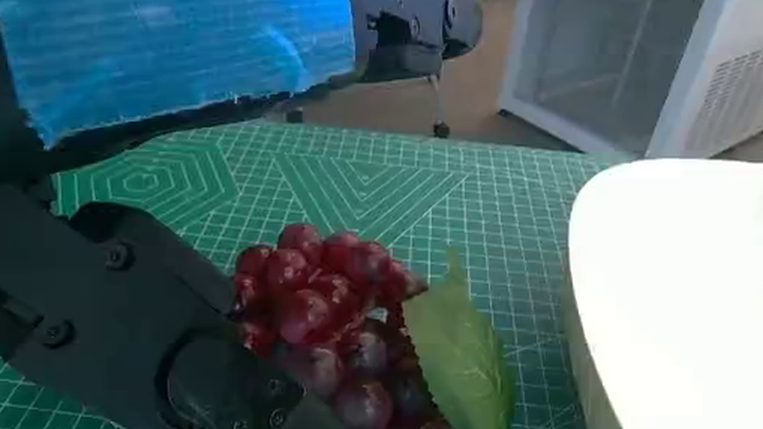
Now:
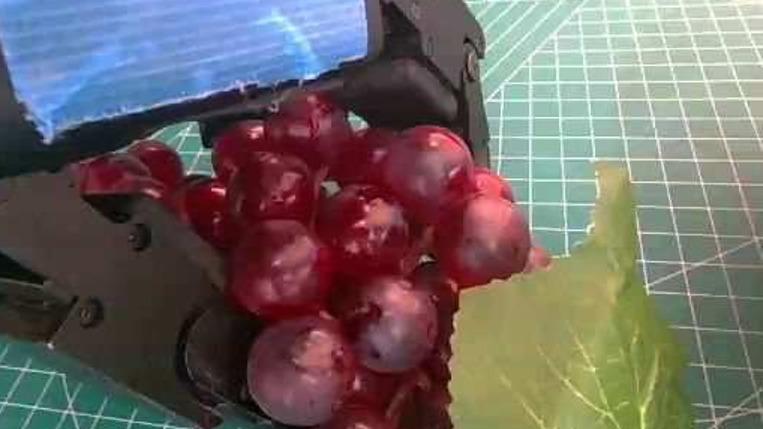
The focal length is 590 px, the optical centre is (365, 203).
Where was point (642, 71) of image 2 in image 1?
[500, 228]
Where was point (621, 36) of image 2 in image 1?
[489, 202]
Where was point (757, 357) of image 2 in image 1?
[552, 399]
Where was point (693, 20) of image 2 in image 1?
[533, 198]
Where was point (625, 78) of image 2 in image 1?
[490, 231]
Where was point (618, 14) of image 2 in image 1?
[487, 187]
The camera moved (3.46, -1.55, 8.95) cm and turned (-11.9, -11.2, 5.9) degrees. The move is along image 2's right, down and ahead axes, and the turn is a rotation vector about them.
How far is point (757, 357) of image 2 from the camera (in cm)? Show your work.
Match in image 1: (552, 399)
Lens distortion: small
With the camera's turn undone = (552, 399) rotated by (11.9, 11.2, -5.9) degrees = (692, 254)
Disparity in y = 254 - 357 = -103 px
Pixels from centre = 254 - 203 = 51 px
Depth = (focal length * move down - pixels from centre * move ahead) / disparity = (590 * (-1.55) - 51 * 8.95) / (-103) = (-914.5 - 456.45) / (-103) = -1370.95 / (-103) = 13.3 cm
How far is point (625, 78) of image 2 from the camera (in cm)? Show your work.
Match in image 1: (490, 231)
Lens distortion: small
With the camera's turn undone = (490, 231) rotated by (11.9, 11.2, -5.9) degrees = (616, 85)
Disparity in x = 616 - 625 = -9 px, too small to triangulate
Depth: about 21.0 cm
